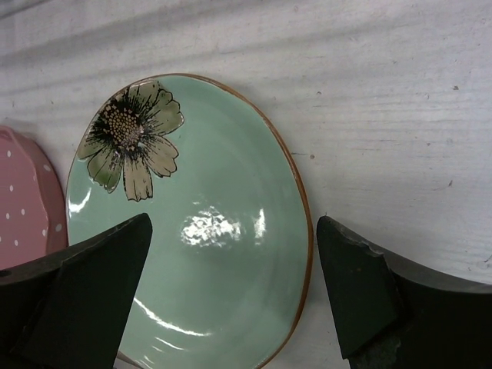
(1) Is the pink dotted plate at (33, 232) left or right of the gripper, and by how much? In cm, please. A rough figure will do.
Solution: Left: 20 centimeters
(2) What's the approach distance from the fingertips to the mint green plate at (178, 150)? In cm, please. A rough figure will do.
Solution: Approx. 7 centimeters
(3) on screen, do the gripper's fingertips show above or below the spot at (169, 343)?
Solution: Above
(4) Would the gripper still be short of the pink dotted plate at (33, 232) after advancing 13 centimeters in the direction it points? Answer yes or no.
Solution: No
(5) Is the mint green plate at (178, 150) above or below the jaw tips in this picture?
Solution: Above
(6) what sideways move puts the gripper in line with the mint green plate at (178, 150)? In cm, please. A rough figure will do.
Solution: Left: 4 centimeters
